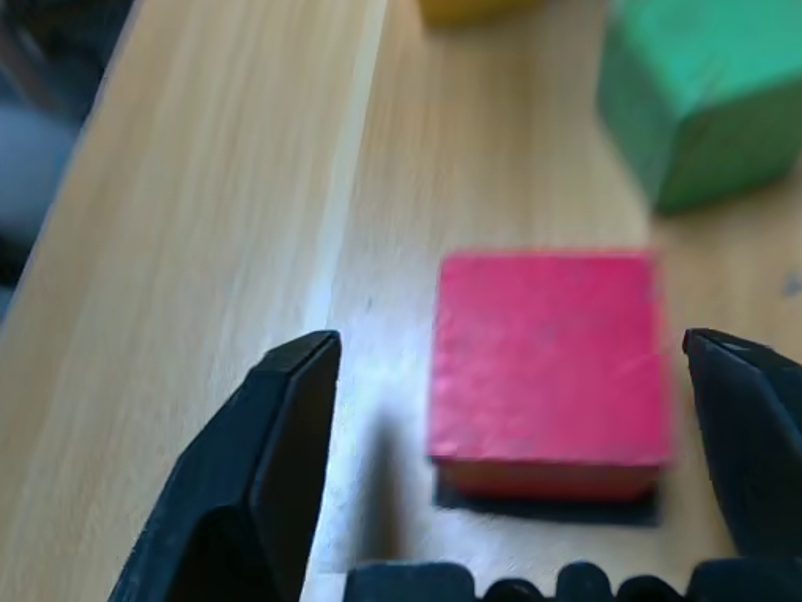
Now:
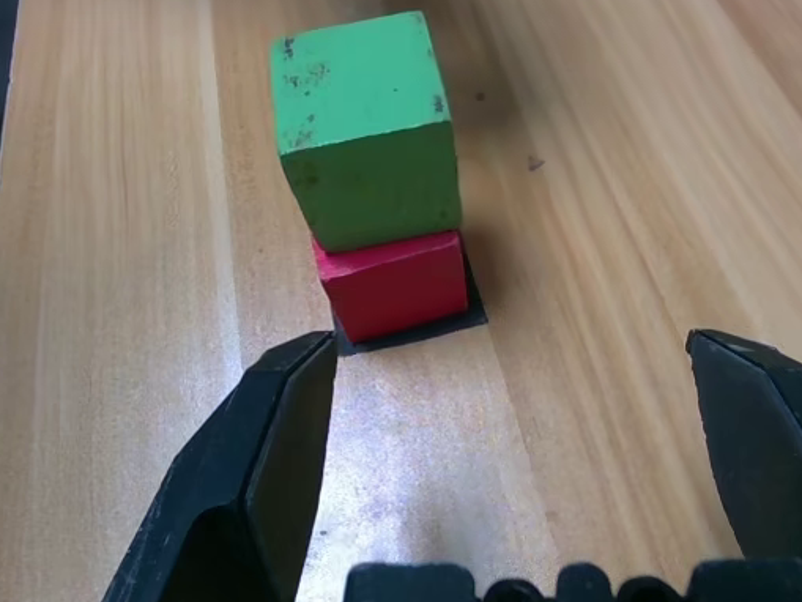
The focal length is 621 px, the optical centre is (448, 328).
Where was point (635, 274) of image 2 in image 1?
out of view
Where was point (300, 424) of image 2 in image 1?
on the gripper
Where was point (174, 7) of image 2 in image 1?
out of view
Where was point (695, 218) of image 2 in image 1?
out of view
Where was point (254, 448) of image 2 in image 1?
on the gripper
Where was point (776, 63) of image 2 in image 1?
out of view
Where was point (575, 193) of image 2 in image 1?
out of view
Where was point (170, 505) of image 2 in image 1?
on the gripper
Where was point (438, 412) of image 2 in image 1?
out of view
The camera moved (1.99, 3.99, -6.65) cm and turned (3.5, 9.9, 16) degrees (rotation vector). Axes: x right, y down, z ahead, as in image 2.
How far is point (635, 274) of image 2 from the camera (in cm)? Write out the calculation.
Match in image 1: out of view, so can't triangulate
Estimated depth ~ 20.7 cm
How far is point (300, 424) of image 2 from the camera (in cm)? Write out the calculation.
Match in image 1: it moves with the camera, so can't triangulate
Estimated depth ~ 10.4 cm
